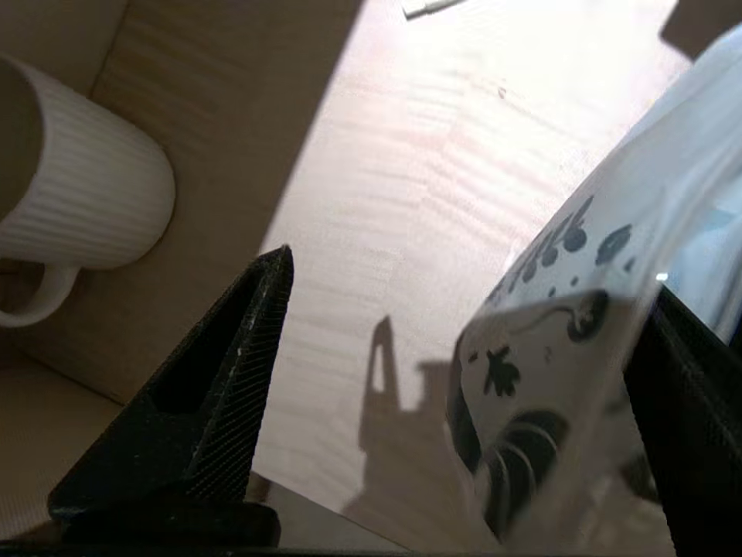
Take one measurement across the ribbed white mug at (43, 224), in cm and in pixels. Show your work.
Real size ≈ 12.6 cm
Edge pixels: (43, 74), (43, 318)
Apparent size = 318 − 74 = 244 px
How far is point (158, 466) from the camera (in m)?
0.068
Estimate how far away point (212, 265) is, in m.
0.296
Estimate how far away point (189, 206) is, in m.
0.302
